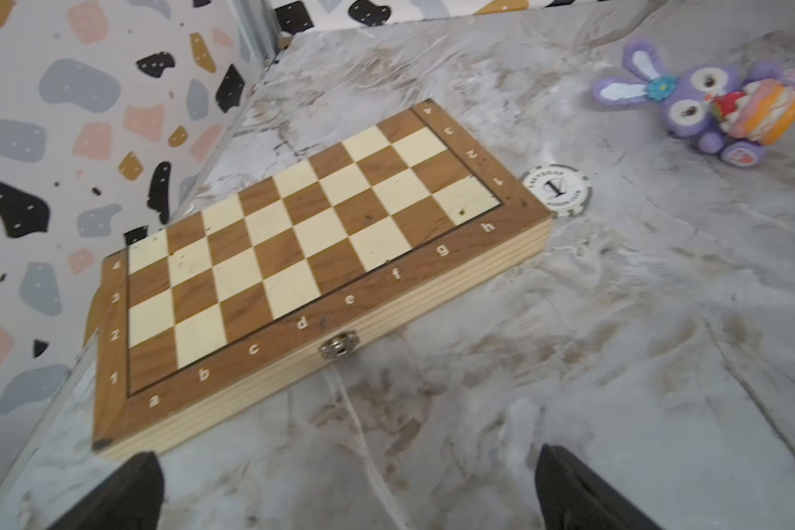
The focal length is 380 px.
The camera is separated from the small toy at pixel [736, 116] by 19.9 centimeters.
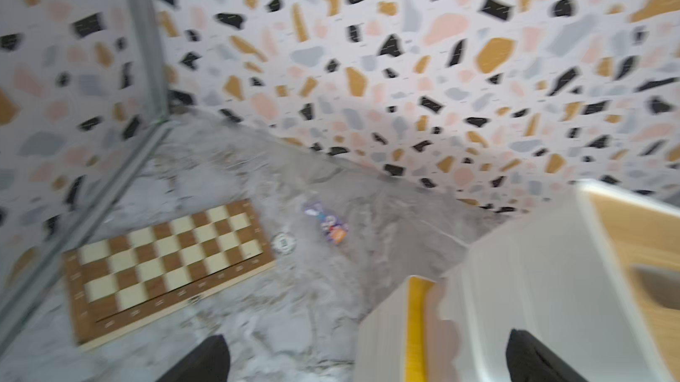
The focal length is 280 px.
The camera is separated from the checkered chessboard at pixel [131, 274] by 37.9 centimeters.
